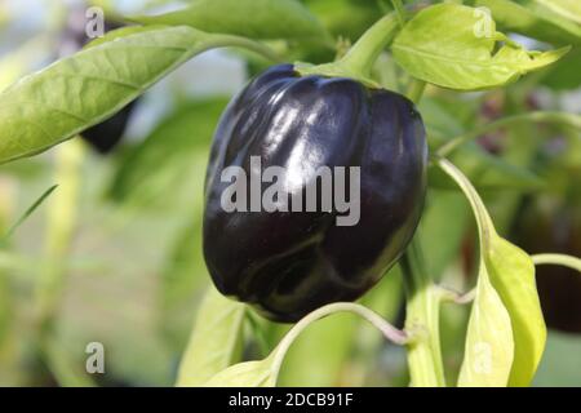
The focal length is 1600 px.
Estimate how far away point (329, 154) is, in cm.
56.1
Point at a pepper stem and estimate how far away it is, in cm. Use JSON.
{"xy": [371, 45], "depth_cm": 59.2}
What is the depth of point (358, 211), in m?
0.567
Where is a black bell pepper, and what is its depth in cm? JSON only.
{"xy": [300, 147], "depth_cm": 56.2}
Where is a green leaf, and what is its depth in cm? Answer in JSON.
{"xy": [513, 297], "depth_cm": 58.0}
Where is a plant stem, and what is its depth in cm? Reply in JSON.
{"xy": [422, 320], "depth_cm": 60.0}
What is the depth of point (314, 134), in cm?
56.5
